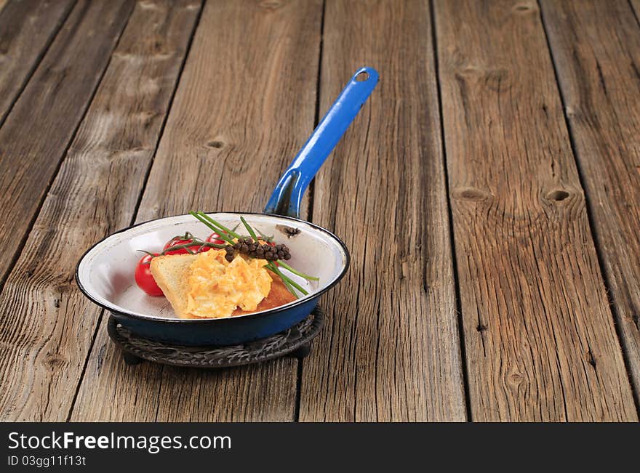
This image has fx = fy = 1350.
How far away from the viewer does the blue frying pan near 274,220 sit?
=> 0.957 m.
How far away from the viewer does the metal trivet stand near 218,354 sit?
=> 0.877 m.
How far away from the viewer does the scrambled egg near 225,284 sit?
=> 0.857 m.
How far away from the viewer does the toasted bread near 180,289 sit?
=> 0.885 m.
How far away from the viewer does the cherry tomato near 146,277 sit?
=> 0.917 m.
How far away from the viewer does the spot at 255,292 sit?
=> 0.867 m.
